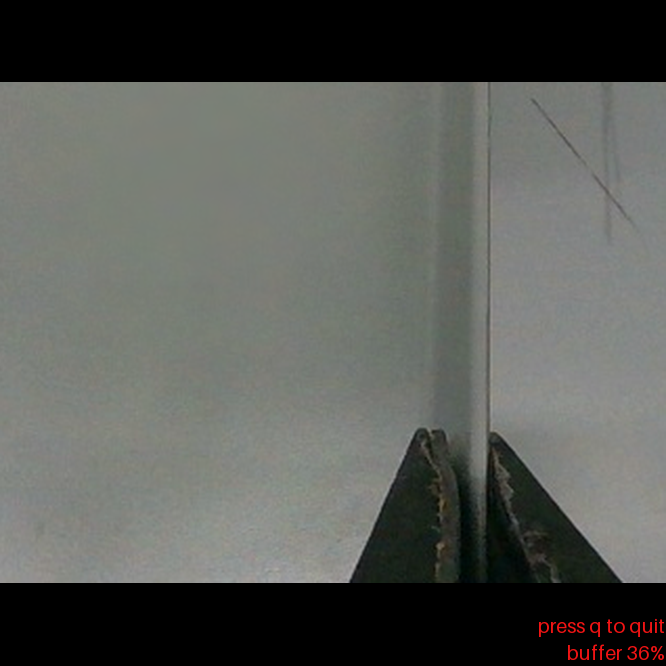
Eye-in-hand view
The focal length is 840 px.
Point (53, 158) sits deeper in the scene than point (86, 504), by 2.7 centimeters.
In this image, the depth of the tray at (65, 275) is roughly 13.7 centimeters.
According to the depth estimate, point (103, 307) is 13.2 centimeters from the camera.
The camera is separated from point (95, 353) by 13.0 centimeters.
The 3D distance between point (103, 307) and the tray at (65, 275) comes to 1.0 centimeters.
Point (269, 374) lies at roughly 12.1 centimeters from the camera.
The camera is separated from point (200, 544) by 11.4 centimeters.
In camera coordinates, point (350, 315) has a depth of 12.1 centimeters.
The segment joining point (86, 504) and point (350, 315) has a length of 4.5 centimeters.
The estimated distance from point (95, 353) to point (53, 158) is 4.0 centimeters.
